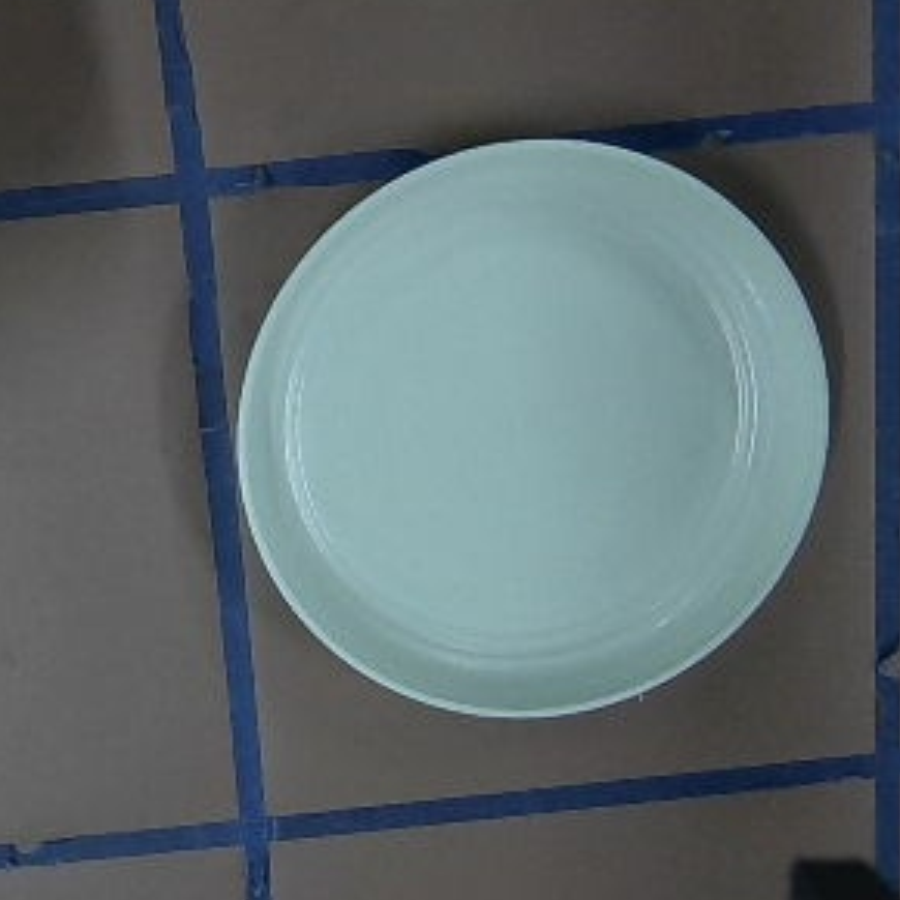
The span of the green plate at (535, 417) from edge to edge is 0.203 metres.
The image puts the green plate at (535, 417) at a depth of 0.503 metres.
